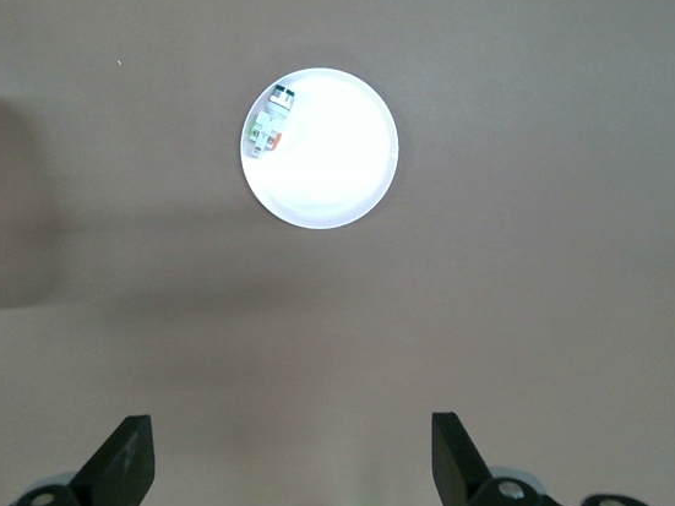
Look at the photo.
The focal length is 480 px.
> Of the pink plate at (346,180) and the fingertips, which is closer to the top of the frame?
the pink plate at (346,180)
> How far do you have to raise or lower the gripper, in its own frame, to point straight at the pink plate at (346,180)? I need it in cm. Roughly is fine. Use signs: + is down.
-10
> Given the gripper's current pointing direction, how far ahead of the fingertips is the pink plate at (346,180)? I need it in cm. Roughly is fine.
42
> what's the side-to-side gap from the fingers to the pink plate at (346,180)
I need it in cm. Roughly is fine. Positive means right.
+4
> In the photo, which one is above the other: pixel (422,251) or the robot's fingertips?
pixel (422,251)
